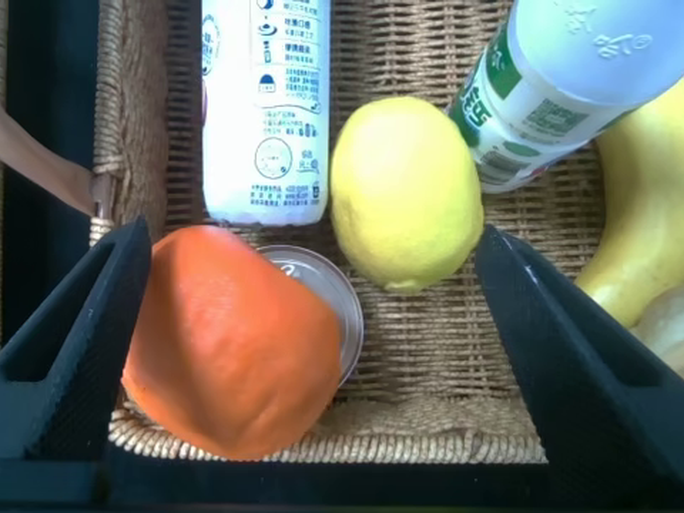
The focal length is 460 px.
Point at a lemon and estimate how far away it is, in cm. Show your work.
Position in the image: (403, 193)
Edges: (407, 97), (407, 292)
Size in the image = 292 - 97 = 195 px
Actual size ≈ 7.7 cm
Distance from the camera = focal length × actual size / size in the image = 460 × 7.7 / 195 = 18.2 cm
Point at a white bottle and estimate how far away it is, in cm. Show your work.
Position in the image: (265, 107)
Edges: (207, 113), (329, 113)
Size in the image = 329 - 207 = 122 px
Actual size ≈ 4.6 cm
Distance from the camera = focal length × actual size / size in the image = 460 × 4.6 / 122 = 17.3 cm
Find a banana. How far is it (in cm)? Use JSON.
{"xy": [646, 214], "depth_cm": 19.1}
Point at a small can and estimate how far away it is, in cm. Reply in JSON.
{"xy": [325, 278], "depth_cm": 18.5}
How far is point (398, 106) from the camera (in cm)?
18.1
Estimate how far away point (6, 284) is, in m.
0.240
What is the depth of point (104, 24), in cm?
17.6
